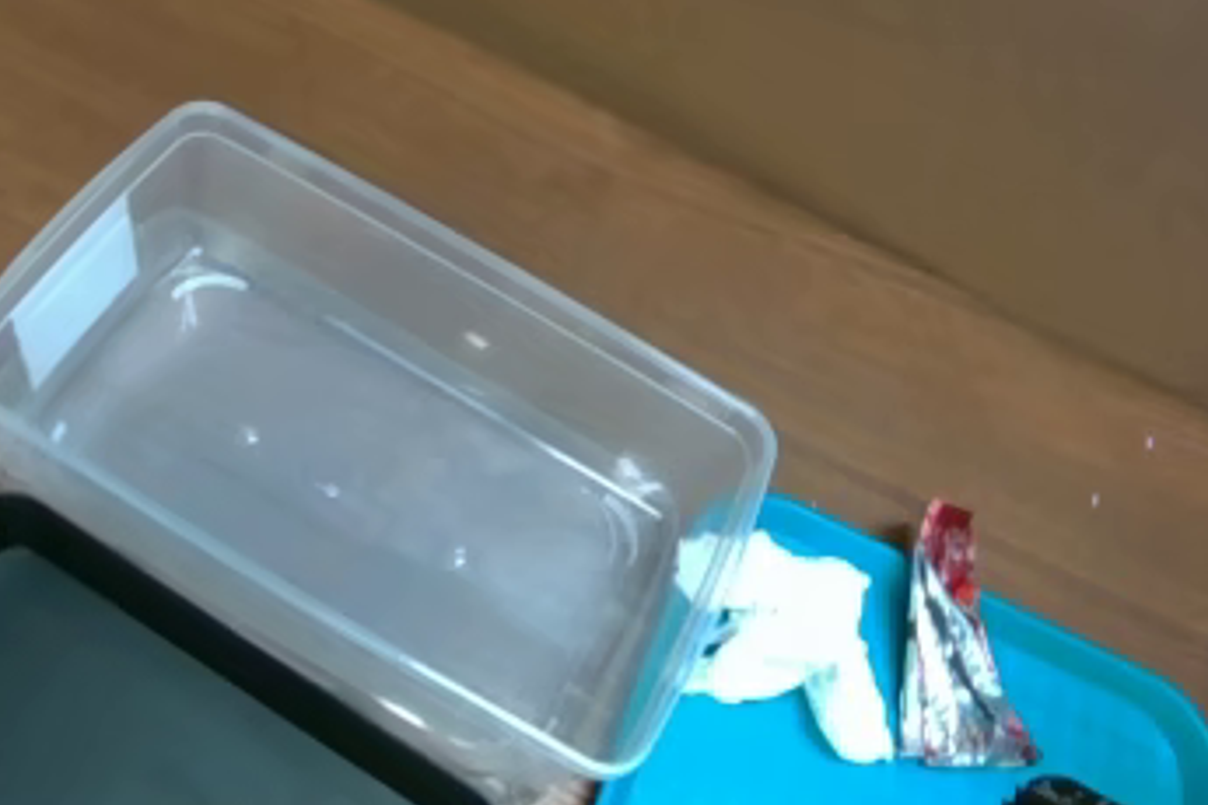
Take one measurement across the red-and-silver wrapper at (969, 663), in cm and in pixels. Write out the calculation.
Real span ≈ 12.4 cm
Opposite edges: (969, 512), (969, 764)
Span in pixels = 764 − 512 = 252 px
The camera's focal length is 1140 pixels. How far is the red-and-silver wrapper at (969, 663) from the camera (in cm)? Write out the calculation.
Distance = focal length × real span ÷ span in pixels = 1140 × 12.4 ÷ 252 = 56.1 cm
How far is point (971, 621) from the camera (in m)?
0.568
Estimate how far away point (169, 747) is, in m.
0.483
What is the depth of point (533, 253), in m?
0.654
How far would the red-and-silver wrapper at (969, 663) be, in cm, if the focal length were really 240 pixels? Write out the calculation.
Distance = focal length × real span ÷ span in pixels = 240 × 12.4 ÷ 252 = 11.8 cm
